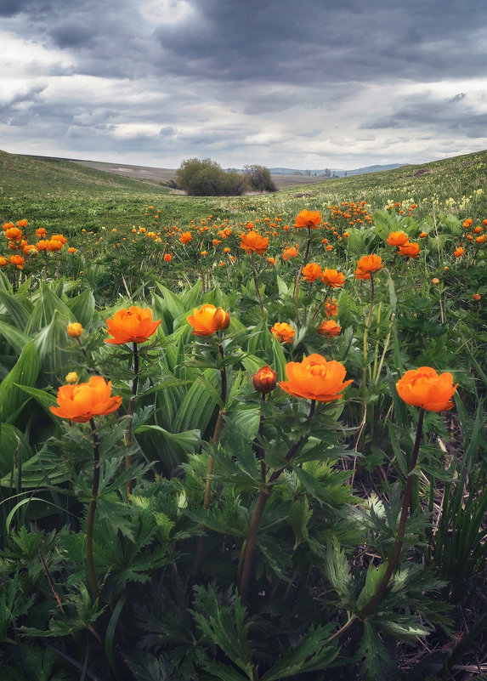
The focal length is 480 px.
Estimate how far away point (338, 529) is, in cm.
47.6
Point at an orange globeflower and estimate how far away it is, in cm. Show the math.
Location: (86, 400)
Edges: (50, 408), (120, 395)
Apparent size = √((120 − 50)² + (408 − 395)²) = 71 px
Actual size ≈ 4.9 cm
Depth = focal length × actual size / apparent size = 480 × 4.9 / 71 = 33.1 cm
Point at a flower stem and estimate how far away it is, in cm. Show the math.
Location: (212, 460)
Edges: (196, 574), (220, 343)
Apparent size = √((220 − 196)² + (574 − 343)²) = 232 px
Actual size ≈ 22.9 cm
Depth = focal length × actual size / apparent size = 480 × 22.9 / 232 = 47.4 cm
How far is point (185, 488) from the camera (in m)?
0.514
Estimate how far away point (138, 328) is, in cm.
42.5
